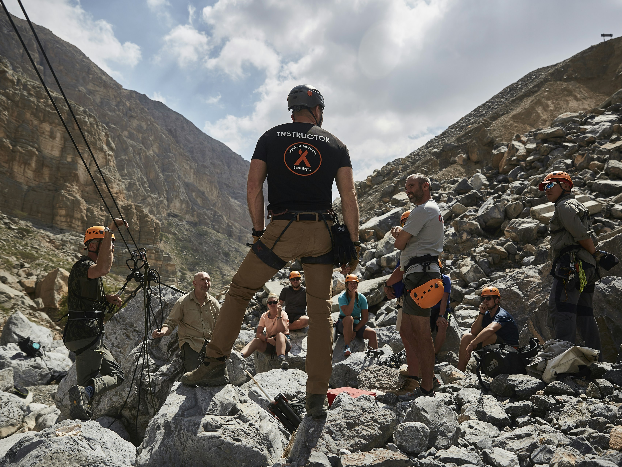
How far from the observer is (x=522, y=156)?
617 inches

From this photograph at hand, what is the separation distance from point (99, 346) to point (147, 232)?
60860mm

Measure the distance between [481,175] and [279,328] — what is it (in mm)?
12136

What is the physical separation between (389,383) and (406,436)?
127 centimetres

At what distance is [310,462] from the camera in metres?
2.48

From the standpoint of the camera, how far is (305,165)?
318cm

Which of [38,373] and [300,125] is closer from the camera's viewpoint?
[300,125]

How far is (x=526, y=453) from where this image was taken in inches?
106

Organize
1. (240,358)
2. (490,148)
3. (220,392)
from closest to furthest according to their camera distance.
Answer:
(220,392)
(240,358)
(490,148)

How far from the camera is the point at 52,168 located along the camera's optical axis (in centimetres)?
4931

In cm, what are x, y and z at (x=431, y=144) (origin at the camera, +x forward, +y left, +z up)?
(2900, -934, 692)

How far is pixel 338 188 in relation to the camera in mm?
3250

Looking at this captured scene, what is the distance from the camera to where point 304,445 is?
2.84 metres

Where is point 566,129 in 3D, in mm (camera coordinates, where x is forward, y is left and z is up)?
(15859, -10882, 4426)

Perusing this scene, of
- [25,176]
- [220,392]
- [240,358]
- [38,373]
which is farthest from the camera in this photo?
[25,176]

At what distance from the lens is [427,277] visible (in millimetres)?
3801

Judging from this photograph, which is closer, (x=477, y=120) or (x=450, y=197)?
(x=450, y=197)

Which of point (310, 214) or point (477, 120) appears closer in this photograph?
point (310, 214)

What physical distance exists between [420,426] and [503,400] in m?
1.64

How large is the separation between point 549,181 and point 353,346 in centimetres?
440

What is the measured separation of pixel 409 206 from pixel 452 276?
7.40m

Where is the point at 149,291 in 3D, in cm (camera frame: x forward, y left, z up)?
(571, 243, -87)

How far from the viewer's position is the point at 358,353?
19.3ft
